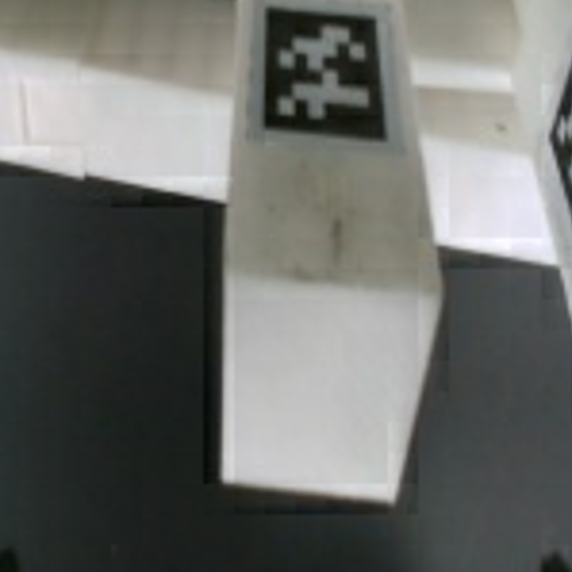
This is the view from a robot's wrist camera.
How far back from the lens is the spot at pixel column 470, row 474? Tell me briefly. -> About 25.9 cm from the camera.
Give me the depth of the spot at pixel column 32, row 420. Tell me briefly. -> Its depth is about 24.4 cm.
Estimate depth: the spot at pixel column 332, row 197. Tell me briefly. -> The camera is 8.6 cm from the spot at pixel column 332, row 197.
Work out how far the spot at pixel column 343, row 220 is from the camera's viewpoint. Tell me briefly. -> 8.5 cm.
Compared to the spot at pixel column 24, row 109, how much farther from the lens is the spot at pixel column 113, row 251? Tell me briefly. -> It's 6.0 cm farther away.
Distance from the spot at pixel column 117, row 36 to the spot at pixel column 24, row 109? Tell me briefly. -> About 2.6 cm, straight-line.
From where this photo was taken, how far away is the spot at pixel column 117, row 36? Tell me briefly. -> The depth is 15.7 cm.
